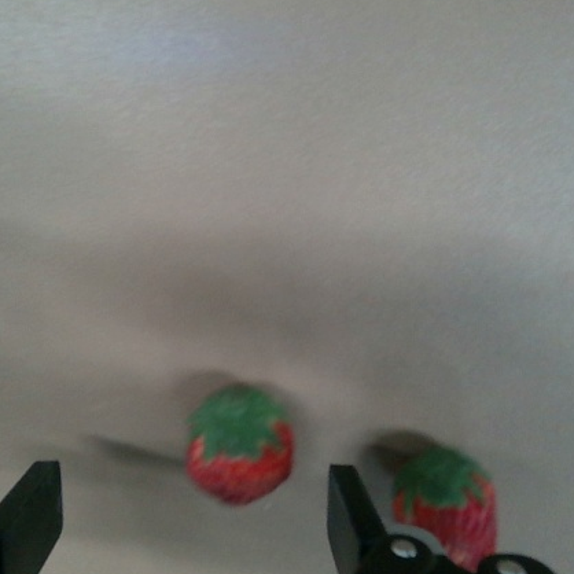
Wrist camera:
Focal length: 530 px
Which way and how far, horizontally and vertically, to line the fingers up with the red strawberry located at (240,445) (mm)?
Right by 13 millimetres, up by 19 millimetres
